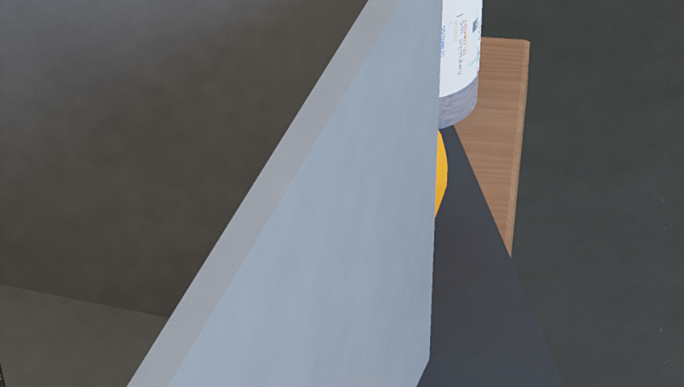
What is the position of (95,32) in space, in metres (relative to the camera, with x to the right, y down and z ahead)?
(-0.082, -0.054, 0.887)

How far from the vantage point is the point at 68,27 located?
2.919ft

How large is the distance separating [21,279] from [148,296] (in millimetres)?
49

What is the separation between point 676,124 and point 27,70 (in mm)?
1680

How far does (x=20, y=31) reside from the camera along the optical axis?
896 millimetres

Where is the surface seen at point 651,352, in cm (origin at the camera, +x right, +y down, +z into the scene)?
(25.9, 13.3, 222.5)

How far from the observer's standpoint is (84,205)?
928 mm

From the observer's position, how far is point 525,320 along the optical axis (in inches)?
37.39

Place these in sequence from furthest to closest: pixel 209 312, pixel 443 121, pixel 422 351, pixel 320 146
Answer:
1. pixel 443 121
2. pixel 422 351
3. pixel 320 146
4. pixel 209 312

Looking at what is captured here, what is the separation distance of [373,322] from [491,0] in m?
1.91

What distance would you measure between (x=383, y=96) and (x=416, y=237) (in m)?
0.09

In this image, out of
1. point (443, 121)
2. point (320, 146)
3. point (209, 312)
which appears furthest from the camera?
point (443, 121)

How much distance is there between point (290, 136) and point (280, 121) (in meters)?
0.15

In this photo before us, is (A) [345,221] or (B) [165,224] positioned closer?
(A) [345,221]

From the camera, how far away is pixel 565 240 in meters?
2.36

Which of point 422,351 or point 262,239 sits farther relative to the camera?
point 422,351

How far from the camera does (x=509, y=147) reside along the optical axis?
104.7 centimetres

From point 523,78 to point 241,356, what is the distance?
0.42m

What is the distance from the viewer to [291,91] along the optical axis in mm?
876

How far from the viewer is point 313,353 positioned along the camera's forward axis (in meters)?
0.77

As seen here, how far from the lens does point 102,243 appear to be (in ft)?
3.06

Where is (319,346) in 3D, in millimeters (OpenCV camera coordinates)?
(-7, 44, 773)

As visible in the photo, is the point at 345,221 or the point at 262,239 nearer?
the point at 262,239
